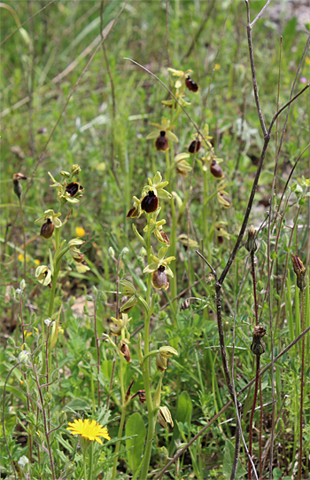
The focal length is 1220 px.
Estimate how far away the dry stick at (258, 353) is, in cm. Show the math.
Edges: (252, 251), (232, 479)
Real size ≈ 13.6 cm
Size in the image = √((252 - 232)² + (479 - 251)²) = 229 px
Depth = focal length × real size / size in the image = 1220 × 13.6 / 229 = 72.5 cm
